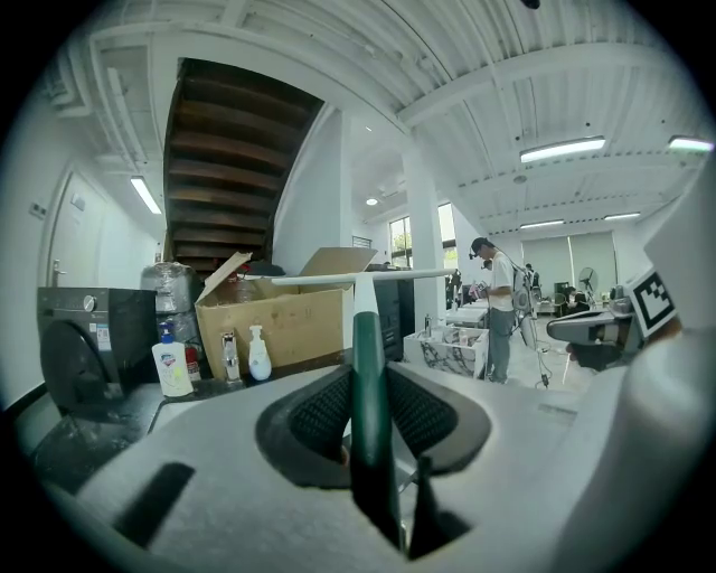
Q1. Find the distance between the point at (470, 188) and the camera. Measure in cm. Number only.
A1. 251.0

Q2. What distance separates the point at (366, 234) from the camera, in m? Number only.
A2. 5.849

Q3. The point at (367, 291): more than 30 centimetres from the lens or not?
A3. No.

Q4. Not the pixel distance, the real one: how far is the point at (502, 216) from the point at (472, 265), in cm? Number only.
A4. 173.7

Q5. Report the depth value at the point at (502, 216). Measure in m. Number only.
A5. 3.420

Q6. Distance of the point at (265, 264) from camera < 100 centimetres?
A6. No.

